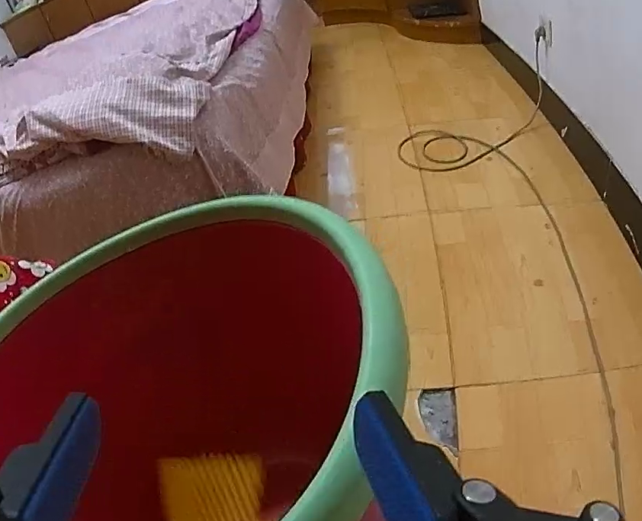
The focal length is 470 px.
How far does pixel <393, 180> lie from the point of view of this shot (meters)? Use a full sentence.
Pixel <393, 180> lies at roughly 1.297 m from the camera.
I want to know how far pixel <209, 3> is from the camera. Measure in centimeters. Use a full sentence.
The depth of pixel <209, 3> is 124.5 cm.
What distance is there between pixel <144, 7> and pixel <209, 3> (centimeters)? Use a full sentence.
Taking depth into account, pixel <144, 7> and pixel <209, 3> are 77.2 cm apart.
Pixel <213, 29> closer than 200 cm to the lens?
yep
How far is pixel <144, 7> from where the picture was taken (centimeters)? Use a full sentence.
Pixel <144, 7> has a depth from the camera of 177.4 cm.
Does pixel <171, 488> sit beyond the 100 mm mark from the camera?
yep
